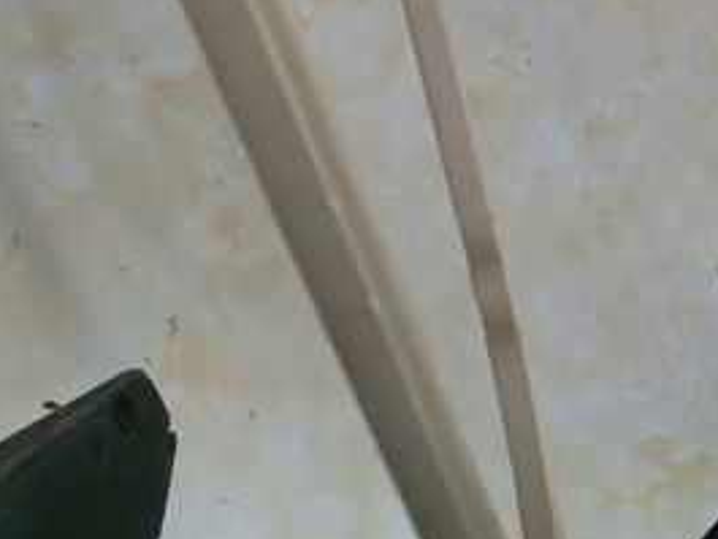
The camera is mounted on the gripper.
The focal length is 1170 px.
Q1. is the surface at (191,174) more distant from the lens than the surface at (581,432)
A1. No

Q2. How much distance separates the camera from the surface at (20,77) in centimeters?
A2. 36.7

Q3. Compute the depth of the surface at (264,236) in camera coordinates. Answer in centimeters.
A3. 40.2

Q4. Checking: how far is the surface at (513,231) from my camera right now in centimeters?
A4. 47.2

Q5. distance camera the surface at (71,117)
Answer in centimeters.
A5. 37.3

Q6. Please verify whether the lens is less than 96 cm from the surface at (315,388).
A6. Yes

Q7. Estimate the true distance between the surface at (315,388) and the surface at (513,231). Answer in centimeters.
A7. 12.1

